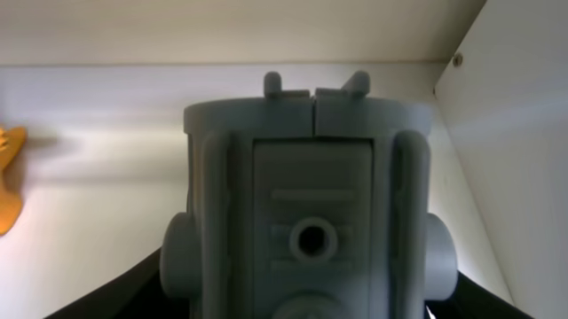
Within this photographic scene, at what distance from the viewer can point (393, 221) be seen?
62 millimetres

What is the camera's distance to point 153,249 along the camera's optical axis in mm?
144

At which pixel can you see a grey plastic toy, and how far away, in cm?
[311,178], 6.0 cm

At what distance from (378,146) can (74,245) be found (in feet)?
0.519

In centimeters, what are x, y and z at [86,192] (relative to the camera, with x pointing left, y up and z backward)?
(10.9, -1.8, -16.1)

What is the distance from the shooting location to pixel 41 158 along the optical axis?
6.82 inches

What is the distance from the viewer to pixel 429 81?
0.207m

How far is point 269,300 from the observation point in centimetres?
6.2

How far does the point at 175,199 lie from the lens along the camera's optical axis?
0.159 meters

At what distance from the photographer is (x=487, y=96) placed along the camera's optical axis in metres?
0.156

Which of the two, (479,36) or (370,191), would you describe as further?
(479,36)

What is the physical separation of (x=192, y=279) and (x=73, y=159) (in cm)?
15.3

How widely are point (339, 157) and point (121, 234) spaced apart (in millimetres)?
136

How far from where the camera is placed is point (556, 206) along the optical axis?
4.67 inches

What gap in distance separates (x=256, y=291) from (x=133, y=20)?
0.199m

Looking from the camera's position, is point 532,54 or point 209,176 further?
point 532,54

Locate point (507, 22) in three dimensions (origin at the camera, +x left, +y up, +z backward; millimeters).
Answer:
(-115, 70, -143)

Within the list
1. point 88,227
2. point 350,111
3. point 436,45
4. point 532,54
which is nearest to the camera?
point 350,111
